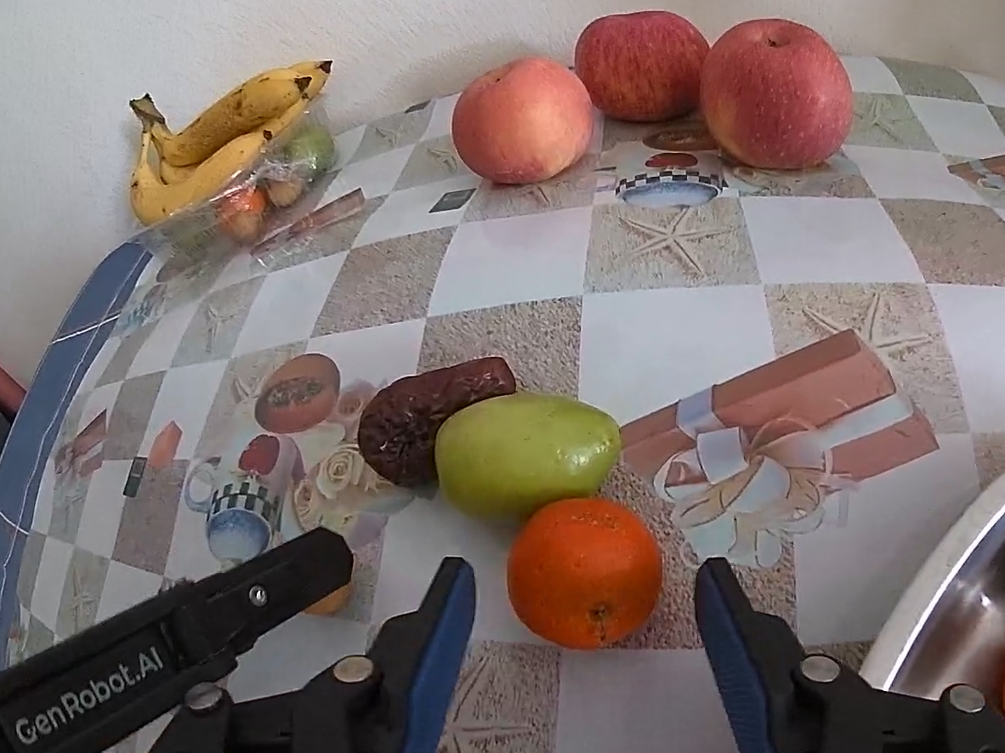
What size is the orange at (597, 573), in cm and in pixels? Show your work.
Actual size ~ 3.8 cm
Edges: (507, 573), (661, 573)
Size in the image = 661 - 507 = 154 px
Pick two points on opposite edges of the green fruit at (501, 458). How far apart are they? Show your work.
Actual size ~ 5.2 cm
Edges: (437, 472), (619, 434)
Size in the image = sqrt((619 - 437)**2 + (472 - 434)**2) = 186 px
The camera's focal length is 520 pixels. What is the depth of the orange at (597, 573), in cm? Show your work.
Distance = focal length * actual size / size in the image = 520 * 3.8 / 154 = 12.8 cm
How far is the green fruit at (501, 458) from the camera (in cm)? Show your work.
Distance = focal length * actual size / size in the image = 520 * 5.2 / 186 = 14.5 cm
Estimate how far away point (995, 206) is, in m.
0.178
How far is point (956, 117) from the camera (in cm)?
22.0
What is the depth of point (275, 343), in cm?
23.3
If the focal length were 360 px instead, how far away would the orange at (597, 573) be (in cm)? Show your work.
Distance = focal length * actual size / size in the image = 360 * 3.8 / 154 = 8.9 cm
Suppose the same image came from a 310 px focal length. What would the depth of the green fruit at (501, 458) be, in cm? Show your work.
Distance = focal length * actual size / size in the image = 310 * 5.2 / 186 = 8.7 cm
